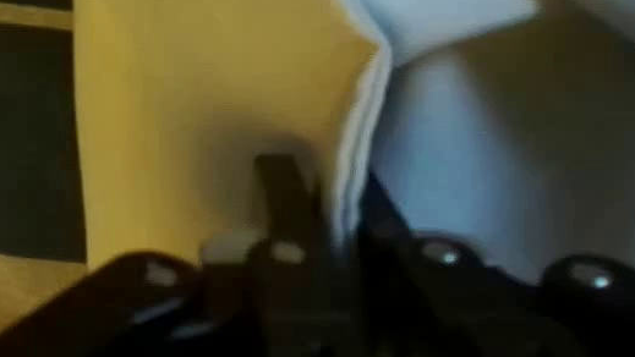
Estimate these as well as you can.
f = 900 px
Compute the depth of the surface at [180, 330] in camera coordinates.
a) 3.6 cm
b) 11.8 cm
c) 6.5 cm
b)
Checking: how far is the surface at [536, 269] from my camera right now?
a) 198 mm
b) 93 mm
a)
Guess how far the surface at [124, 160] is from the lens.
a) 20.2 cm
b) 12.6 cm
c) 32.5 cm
a)
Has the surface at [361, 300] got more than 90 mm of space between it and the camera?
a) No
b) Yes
b)
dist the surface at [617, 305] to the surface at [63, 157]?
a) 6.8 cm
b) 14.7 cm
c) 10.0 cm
b)
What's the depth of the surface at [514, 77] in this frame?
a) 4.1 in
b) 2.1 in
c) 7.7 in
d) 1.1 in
c)
